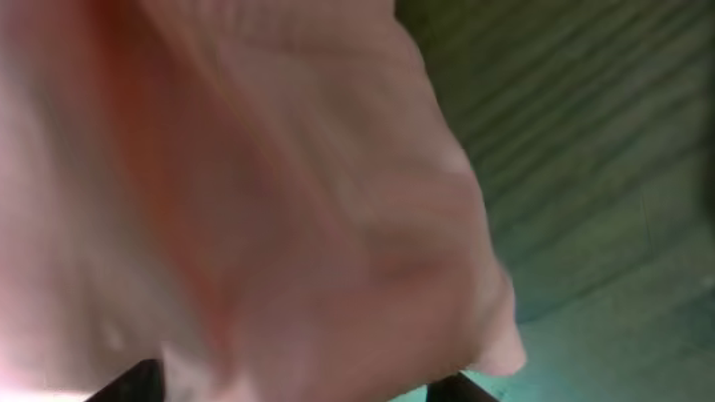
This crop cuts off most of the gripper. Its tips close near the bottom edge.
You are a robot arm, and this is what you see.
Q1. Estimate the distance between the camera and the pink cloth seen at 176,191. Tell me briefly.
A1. Its depth is about 10.1 centimeters.

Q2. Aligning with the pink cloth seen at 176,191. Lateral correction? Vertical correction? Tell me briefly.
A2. Correction is 2.8 centimeters left and 3.9 centimeters up.

